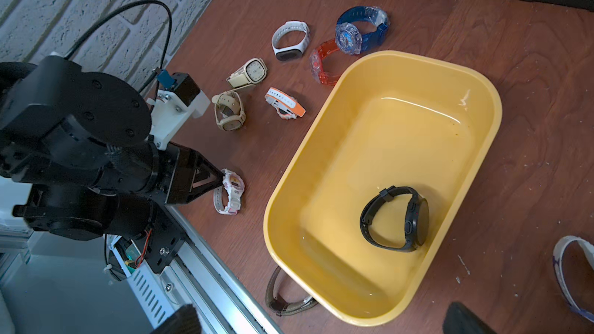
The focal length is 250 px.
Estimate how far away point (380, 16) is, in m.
0.356
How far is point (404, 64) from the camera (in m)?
0.285
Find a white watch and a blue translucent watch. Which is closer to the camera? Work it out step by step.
White watch: pixel (250, 75), depth ≈ 41.8 cm
Blue translucent watch: pixel (353, 43), depth ≈ 33.8 cm
Comparison: 33.8 < 41.8
Closer: blue translucent watch
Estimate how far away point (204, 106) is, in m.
0.312
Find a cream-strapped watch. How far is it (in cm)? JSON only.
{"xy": [232, 181], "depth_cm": 35.6}
